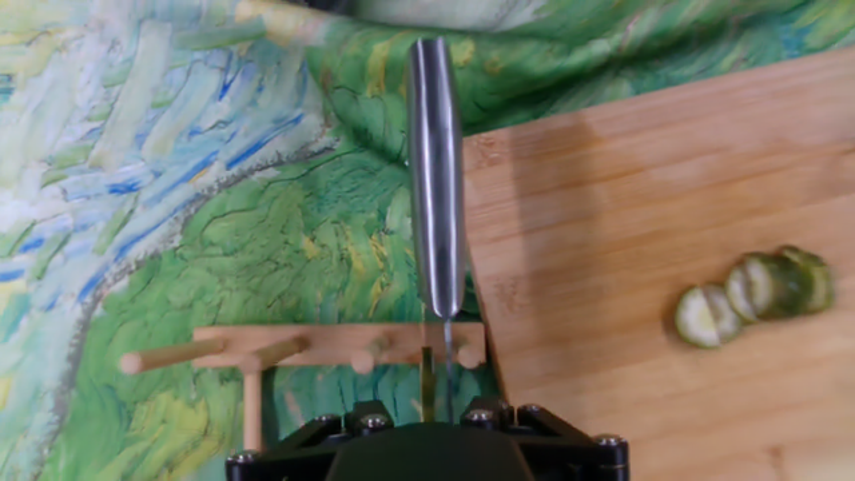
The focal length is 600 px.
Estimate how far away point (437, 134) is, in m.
0.248
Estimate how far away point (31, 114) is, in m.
0.342
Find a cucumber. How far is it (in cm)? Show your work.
Location: (708, 322)
Opposite edges: (689, 290), (720, 345)
Size in pixels = √((720 − 689)² + (345 − 290)²) = 63 px
True size ≈ 3.2 cm
Distance from the camera = focal length × true size ÷ size in pixels = 600 × 3.2 ÷ 63 = 30.5 cm
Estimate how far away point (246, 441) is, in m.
0.325
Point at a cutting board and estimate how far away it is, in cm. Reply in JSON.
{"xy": [628, 191], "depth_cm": 32.3}
